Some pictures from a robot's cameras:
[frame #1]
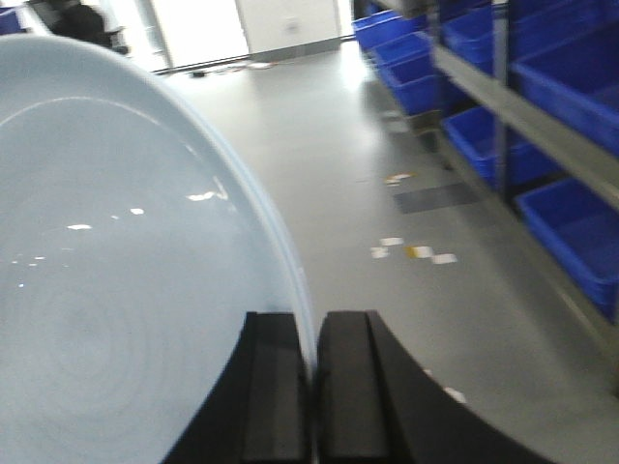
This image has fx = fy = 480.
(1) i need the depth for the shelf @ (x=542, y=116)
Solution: 1.2 metres.
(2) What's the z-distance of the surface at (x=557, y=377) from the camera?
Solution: 1.2 metres.
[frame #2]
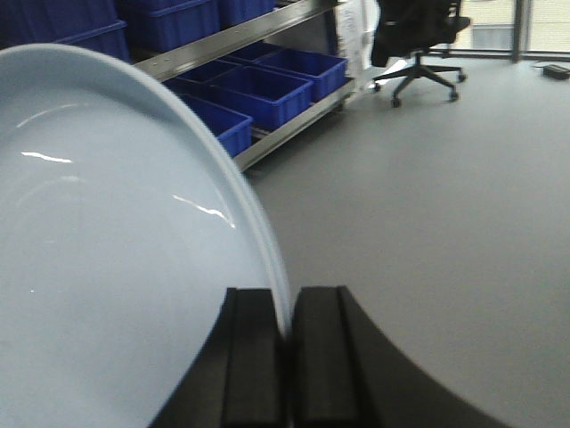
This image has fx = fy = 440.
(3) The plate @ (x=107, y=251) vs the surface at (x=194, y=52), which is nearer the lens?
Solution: The plate @ (x=107, y=251).
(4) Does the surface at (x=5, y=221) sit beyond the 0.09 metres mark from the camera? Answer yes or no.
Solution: Yes.
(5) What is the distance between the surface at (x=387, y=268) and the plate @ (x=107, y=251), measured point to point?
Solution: 1.5 metres.
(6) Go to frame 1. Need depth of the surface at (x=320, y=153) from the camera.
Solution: 2.5 metres.
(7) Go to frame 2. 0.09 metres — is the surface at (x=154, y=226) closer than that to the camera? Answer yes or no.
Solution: No.
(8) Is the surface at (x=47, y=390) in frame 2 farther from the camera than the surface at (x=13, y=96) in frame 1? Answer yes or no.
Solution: Yes.
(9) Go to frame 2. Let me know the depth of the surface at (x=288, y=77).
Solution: 2.3 metres.
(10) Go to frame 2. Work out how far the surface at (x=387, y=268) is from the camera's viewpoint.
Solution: 1.6 metres.
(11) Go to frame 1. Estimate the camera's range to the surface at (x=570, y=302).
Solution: 1.2 metres.
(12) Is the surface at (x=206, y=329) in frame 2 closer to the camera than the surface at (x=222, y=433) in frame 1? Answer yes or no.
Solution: No.
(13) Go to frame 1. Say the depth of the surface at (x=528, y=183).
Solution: 1.6 metres.
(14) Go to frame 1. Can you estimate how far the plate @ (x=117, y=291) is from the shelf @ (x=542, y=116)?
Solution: 1.2 metres.
